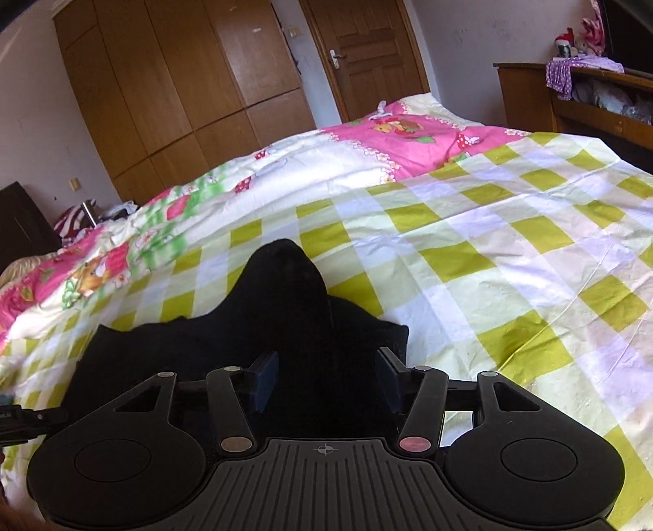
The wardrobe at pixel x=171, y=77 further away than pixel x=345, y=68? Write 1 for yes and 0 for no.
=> 0
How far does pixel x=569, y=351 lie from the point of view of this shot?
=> 15.1 cm from the camera.
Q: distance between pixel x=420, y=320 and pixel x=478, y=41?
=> Around 228.8 cm.
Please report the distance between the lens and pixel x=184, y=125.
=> Close to 181.0 cm.
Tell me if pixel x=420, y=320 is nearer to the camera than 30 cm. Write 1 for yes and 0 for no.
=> 1
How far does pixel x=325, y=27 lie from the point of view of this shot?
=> That's 193.0 cm.
